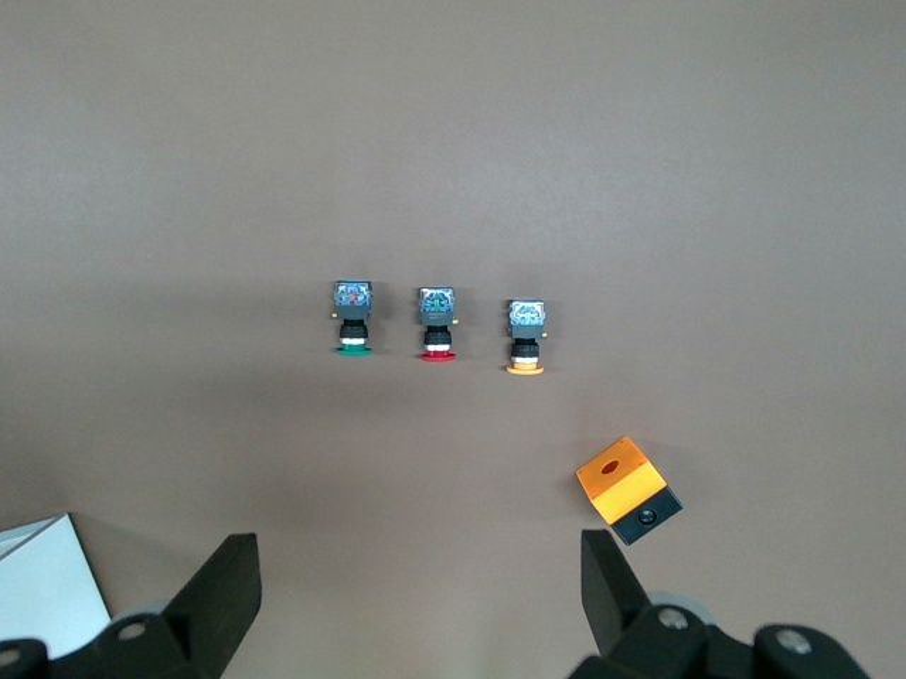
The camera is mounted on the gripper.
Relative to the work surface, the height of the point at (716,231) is 0.000 metres.
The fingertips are 0.431 metres off the work surface.
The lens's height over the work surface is 0.581 metres.
